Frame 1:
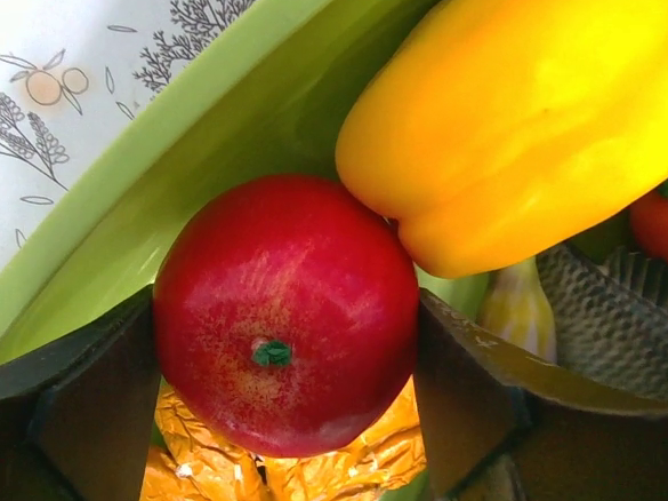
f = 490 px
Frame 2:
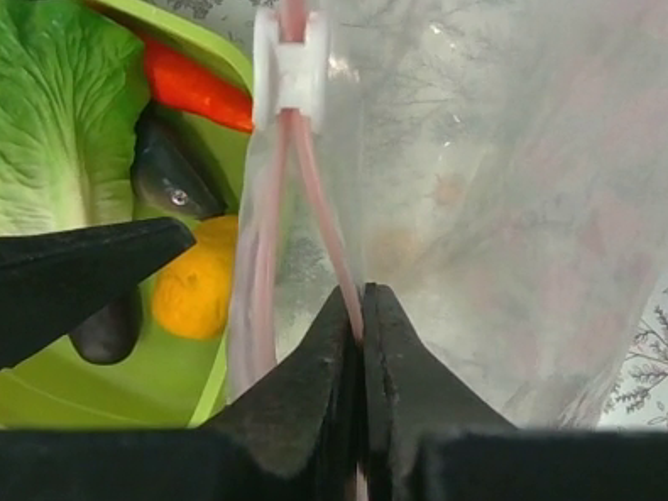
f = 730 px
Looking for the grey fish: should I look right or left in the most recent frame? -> left
